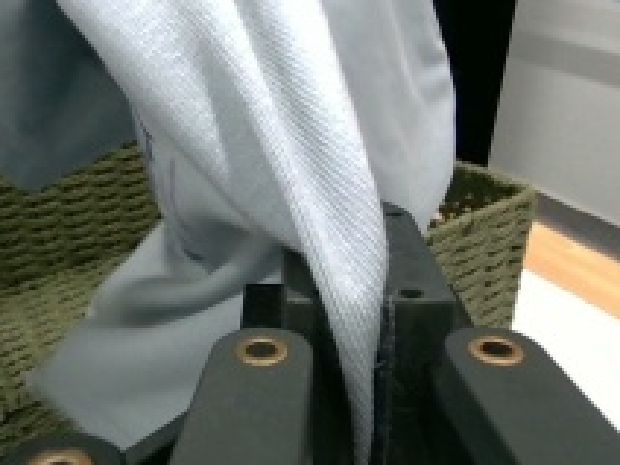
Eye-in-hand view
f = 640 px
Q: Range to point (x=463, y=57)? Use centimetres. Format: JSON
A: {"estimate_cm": 147}
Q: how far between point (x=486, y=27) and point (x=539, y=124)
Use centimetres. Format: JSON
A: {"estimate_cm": 37}
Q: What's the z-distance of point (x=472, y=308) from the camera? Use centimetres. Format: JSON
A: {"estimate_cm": 40}
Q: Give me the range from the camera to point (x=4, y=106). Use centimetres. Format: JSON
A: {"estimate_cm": 19}
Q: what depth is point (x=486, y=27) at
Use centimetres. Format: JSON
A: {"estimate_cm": 142}
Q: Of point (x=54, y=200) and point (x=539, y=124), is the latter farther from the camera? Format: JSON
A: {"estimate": true}
